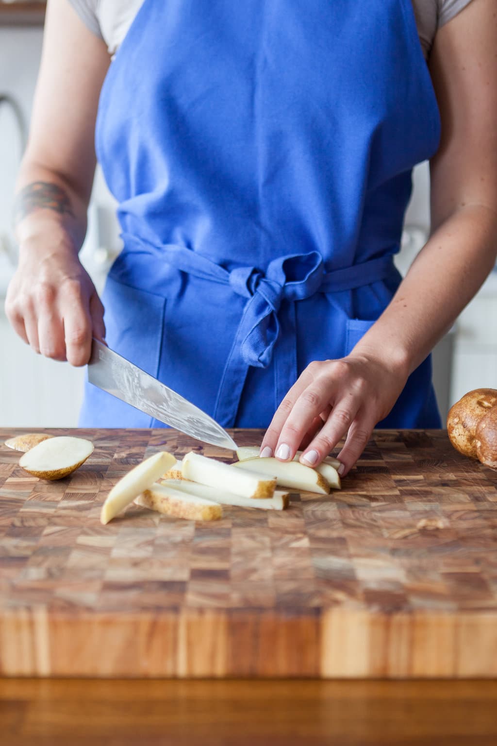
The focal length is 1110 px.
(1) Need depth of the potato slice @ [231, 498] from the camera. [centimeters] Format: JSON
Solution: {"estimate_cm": 101.0}
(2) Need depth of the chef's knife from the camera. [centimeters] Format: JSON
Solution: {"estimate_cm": 112.8}
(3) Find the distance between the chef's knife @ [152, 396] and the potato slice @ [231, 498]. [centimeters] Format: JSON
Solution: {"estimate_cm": 16.9}
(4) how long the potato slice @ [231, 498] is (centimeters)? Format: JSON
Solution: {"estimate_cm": 11.3}
